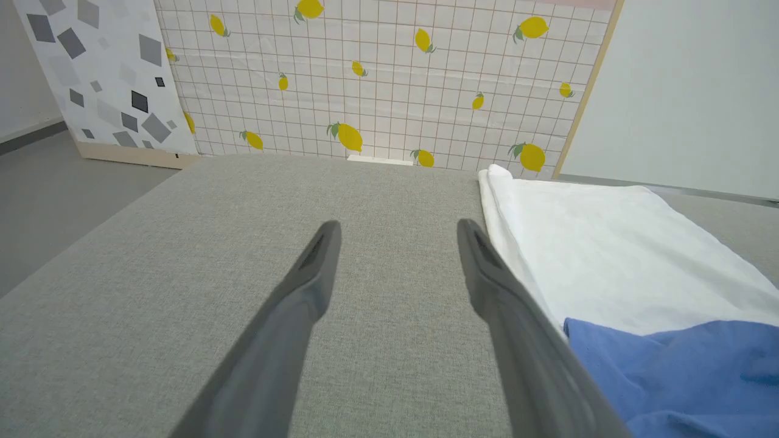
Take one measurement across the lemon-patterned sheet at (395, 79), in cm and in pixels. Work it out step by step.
Real span ≈ 125.2 cm
Edges: (170, 63), (582, 93)
Span in pixels = √((582 - 170)² + (93 - 63)²) = 413 px
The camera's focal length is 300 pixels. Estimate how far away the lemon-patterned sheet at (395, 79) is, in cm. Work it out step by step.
Distance = focal length × real span / span in pixels = 300 × 125.2 / 413 = 90.9 cm
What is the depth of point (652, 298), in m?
0.258
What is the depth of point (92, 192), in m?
1.020
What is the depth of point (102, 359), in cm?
20.2
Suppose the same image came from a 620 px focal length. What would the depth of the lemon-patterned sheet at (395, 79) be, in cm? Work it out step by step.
Distance = focal length × real span / span in pixels = 620 × 125.2 / 413 = 188.0 cm
